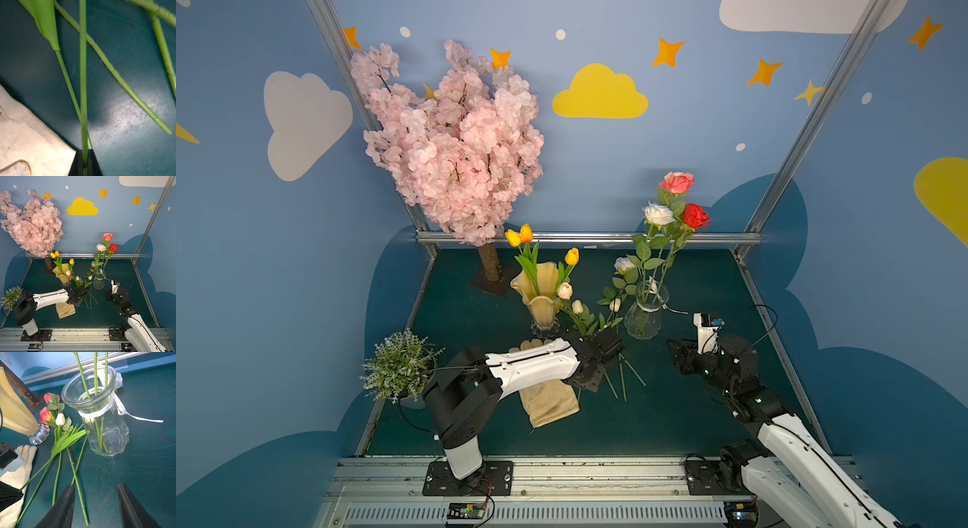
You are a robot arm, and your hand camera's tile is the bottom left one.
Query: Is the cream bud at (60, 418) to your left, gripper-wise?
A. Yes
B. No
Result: A
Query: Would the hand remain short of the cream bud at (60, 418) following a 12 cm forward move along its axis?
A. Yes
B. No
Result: A
